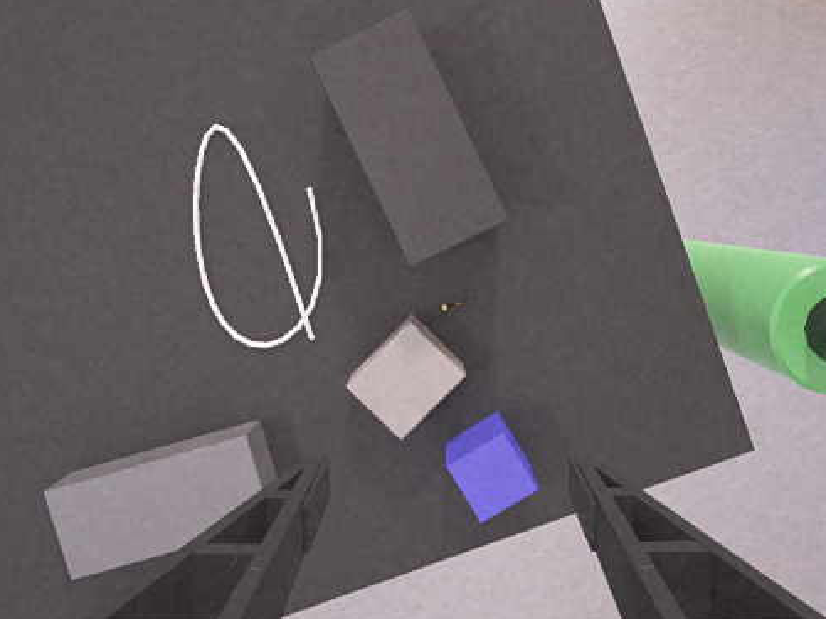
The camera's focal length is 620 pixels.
Looking at the wrist feed, should the fingers be moved up or down to point at the block at [155, 498]?
down
How far is the block at [406, 377] laterally from where the fingertips are?
left: 1.0 in
how much left or right till im lined up with the block at [155, 498]
left: 7.3 in
Side of the block at [490, 466] with respect to the end effector: left or right?
right
What's the move from fingertips to the box at [409, 137], per gripper axis?
left: 0.9 in, up: 4.2 in, forward: 8.1 in
To line the hand up with pixel [547, 278], how far left or right, and how far up or down?
right: 2.7 in, up: 0.6 in
Distance of pixel [61, 576] from the gripper fingertips?
16.5 in
Along the gripper's axis, how far is the block at [406, 377] ahead of the jaws?
9.2 in
